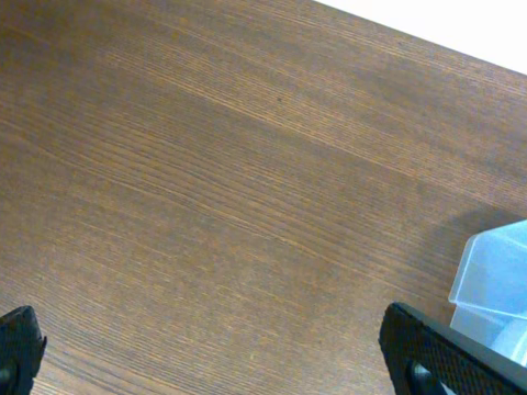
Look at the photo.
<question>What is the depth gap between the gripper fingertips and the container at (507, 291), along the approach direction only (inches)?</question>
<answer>6.7</answer>
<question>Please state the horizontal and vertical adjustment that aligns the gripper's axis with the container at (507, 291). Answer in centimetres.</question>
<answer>25.4 right, 13.5 down</answer>
